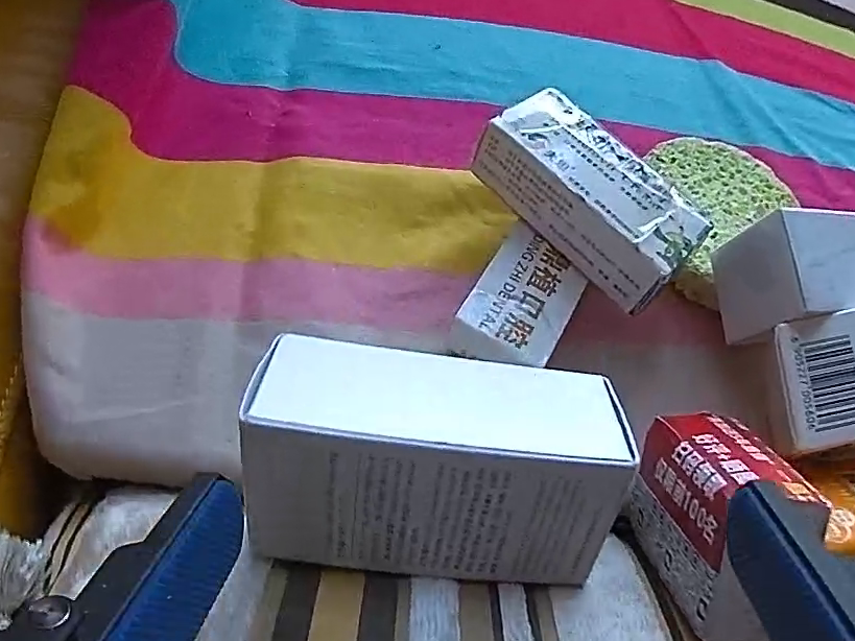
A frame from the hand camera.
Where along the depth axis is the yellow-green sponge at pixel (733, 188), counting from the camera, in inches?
9.5 inches
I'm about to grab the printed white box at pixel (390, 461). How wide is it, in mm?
52 millimeters
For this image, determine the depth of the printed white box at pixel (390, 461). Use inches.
5.0 inches
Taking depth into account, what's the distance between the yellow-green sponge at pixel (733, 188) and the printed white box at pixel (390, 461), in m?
0.183 meters
